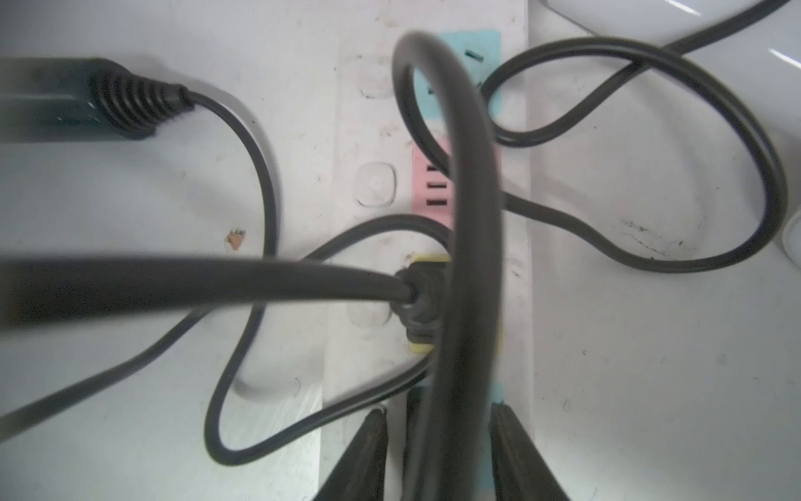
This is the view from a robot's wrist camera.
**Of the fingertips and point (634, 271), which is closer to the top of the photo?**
Point (634, 271)

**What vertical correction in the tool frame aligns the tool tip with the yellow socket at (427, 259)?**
Up: 4.0 centimetres

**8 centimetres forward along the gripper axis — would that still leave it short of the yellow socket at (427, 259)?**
No

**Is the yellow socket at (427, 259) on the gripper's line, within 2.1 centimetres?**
No

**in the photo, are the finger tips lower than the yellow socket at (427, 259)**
Yes

